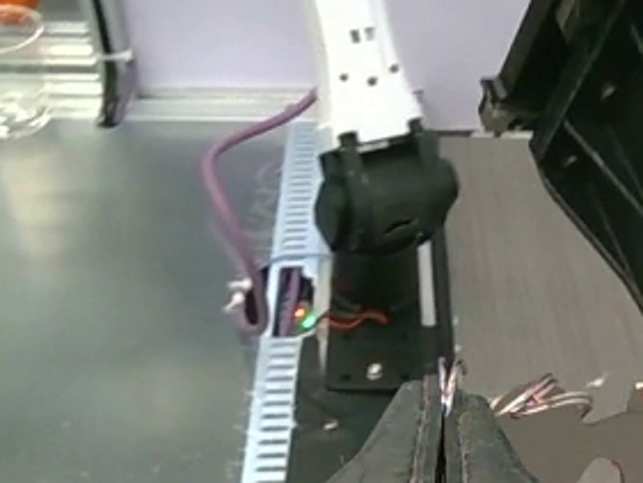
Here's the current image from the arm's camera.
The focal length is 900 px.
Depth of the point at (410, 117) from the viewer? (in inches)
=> That's 23 in.
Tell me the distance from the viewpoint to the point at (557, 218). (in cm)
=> Roughly 76 cm from the viewpoint.
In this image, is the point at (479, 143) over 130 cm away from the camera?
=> No.
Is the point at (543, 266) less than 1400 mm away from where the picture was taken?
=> Yes.
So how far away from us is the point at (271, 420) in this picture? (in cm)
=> It's about 60 cm away.
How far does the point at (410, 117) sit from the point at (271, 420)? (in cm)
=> approx 22 cm
